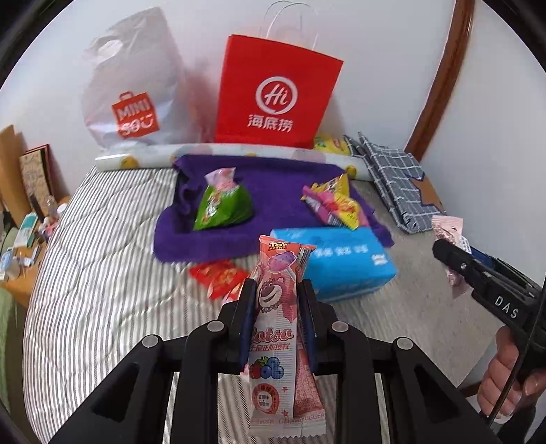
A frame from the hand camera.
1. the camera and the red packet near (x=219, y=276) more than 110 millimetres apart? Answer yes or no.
Yes
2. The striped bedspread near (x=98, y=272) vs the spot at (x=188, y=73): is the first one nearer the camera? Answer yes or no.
Yes
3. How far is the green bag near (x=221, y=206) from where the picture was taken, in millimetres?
That's 281 millimetres.
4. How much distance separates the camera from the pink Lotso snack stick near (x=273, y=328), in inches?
It's about 3.5 inches away.
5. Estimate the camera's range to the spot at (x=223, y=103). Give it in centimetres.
37.9 centimetres.
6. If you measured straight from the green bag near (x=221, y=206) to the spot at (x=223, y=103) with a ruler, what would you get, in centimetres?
About 24.2 centimetres apart.
